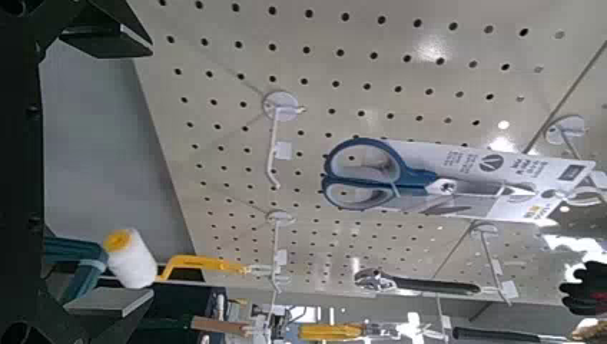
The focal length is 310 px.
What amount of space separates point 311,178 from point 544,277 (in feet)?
1.474

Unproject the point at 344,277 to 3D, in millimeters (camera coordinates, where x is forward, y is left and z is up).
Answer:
(538, -67, -176)

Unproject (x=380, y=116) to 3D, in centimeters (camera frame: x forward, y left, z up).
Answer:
(30.7, -7.3, 5.8)

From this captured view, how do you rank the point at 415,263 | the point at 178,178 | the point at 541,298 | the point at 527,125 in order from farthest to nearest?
1. the point at 541,298
2. the point at 415,263
3. the point at 178,178
4. the point at 527,125

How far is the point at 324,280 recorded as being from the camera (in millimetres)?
545

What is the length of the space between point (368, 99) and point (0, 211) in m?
0.272

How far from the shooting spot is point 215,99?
300 mm

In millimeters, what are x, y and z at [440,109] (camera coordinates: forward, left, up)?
(298, -130, 64)

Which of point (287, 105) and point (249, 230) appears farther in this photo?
point (249, 230)

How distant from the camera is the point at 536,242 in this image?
0.447 metres

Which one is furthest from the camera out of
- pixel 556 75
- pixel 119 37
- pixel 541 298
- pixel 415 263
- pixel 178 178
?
pixel 541 298

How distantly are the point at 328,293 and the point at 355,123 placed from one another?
1.355 feet

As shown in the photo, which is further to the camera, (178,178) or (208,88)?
(178,178)

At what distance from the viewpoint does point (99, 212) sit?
18.98 inches

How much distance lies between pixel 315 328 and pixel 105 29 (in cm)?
46.9

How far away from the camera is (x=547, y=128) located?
30.7cm

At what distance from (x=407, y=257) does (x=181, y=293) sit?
4.768ft

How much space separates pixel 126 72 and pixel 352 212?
1.000 ft

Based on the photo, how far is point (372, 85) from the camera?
28.3cm

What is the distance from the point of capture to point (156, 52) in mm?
270

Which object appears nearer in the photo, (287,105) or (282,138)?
(287,105)

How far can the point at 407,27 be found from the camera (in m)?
0.247

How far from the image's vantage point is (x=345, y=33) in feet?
0.828
